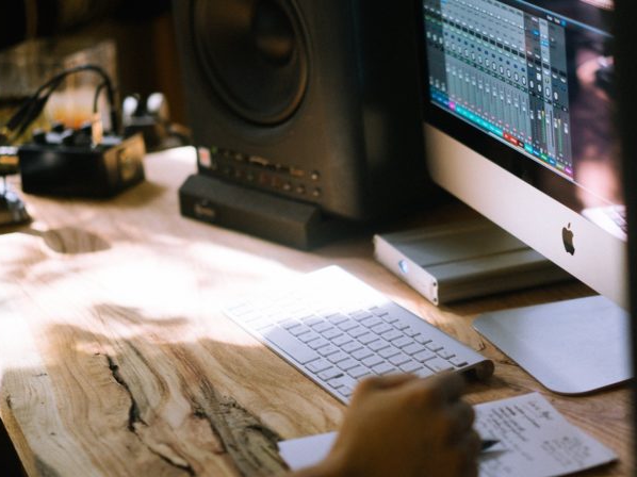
Which one is more distant from the lens: the speaker stand at <260, 213> or the papers on desk? Reply in plain English.
The farther one is the speaker stand.
